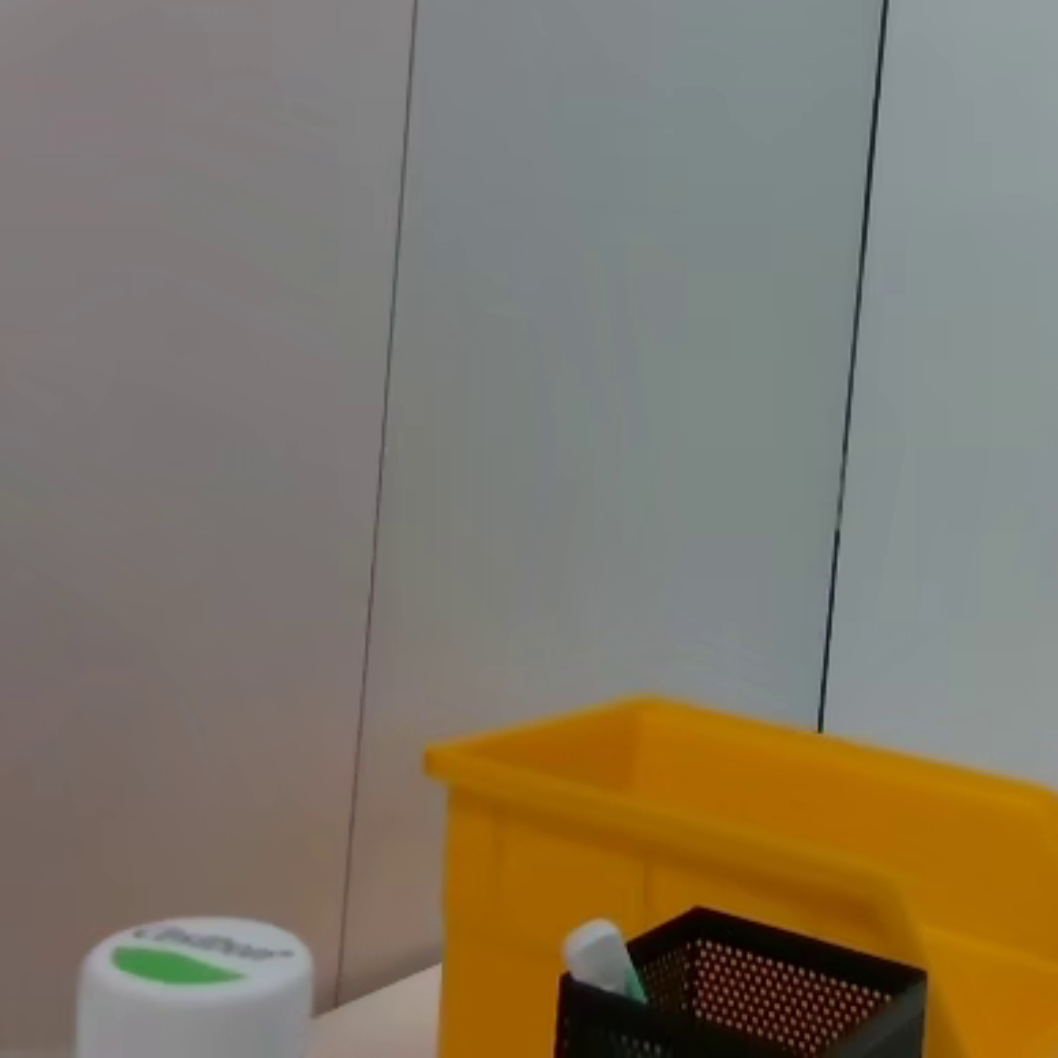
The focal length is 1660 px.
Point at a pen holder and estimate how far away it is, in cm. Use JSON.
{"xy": [737, 988], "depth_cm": 46.5}
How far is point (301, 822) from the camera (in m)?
0.634
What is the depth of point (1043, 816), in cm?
58.9
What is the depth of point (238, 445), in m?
0.588
